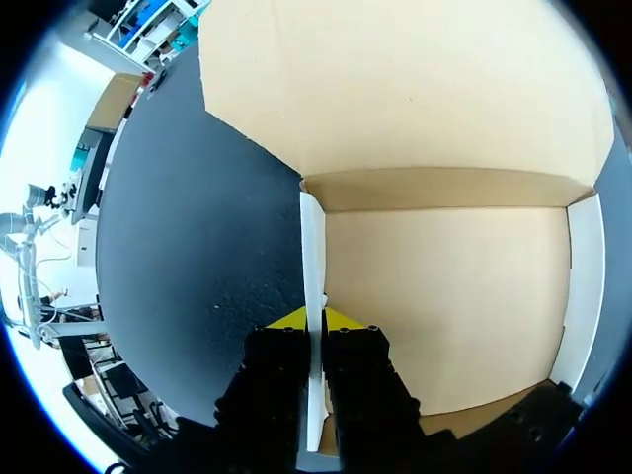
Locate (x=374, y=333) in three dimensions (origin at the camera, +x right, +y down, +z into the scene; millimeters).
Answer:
(22, 38, 70)

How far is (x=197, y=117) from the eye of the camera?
0.176 m

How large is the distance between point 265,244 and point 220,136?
0.109 meters

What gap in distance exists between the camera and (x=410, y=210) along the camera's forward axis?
104mm

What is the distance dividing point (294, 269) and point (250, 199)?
0.184ft

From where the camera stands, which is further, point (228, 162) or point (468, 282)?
point (228, 162)

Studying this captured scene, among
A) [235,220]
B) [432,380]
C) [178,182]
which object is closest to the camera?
[432,380]

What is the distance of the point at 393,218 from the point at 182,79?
1.257ft

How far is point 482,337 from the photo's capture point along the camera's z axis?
0.266 ft

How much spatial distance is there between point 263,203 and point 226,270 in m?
0.053

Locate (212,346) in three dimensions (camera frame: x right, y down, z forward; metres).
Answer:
(-0.083, 0.090, 0.132)

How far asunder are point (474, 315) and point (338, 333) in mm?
80

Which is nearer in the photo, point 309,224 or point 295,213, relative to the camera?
point 309,224

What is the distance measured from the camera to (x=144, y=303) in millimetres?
169

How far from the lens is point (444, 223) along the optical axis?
0.316ft

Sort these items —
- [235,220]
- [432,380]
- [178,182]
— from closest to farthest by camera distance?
[432,380] < [235,220] < [178,182]

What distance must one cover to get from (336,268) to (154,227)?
0.638ft

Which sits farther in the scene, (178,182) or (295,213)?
(178,182)

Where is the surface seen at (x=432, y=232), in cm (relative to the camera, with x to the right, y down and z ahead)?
(6.0, 0.0, 9.8)

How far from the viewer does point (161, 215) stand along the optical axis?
16.9 centimetres

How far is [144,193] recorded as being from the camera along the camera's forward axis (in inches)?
7.52

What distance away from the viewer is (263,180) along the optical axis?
0.134 meters

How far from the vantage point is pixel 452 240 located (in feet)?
0.308
